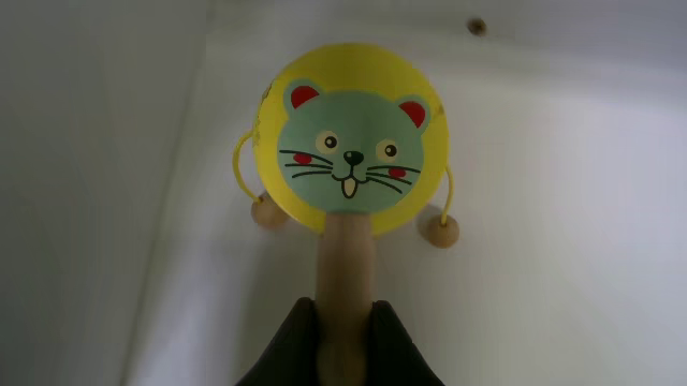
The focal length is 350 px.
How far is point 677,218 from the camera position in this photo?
0.446 ft

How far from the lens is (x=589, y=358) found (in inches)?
4.78

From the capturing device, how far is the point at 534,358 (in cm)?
11.9

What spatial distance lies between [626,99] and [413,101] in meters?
0.111

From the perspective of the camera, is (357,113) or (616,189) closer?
(357,113)

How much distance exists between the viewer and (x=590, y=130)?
140 mm

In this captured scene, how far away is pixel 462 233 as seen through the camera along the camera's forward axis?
127mm

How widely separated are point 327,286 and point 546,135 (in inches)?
4.21

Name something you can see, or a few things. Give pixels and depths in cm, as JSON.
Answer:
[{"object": "white shelf", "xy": [557, 214], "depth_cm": 13.1}, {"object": "cat-faced rattle drum", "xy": [349, 161], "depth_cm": 9.4}]

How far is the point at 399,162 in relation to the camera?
3.78 inches

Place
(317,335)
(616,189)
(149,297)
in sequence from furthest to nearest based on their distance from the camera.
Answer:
1. (616,189)
2. (149,297)
3. (317,335)

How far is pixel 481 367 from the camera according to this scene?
0.384 ft

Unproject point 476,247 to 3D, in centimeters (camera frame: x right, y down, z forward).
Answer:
(4.8, 1.8, 12.6)

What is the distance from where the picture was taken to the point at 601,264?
0.423ft

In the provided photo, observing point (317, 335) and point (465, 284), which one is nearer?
point (317, 335)

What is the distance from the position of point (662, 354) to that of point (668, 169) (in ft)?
0.232

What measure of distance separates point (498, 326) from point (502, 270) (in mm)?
19

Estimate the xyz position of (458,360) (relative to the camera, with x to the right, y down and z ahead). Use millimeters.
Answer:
(39, 55, 117)
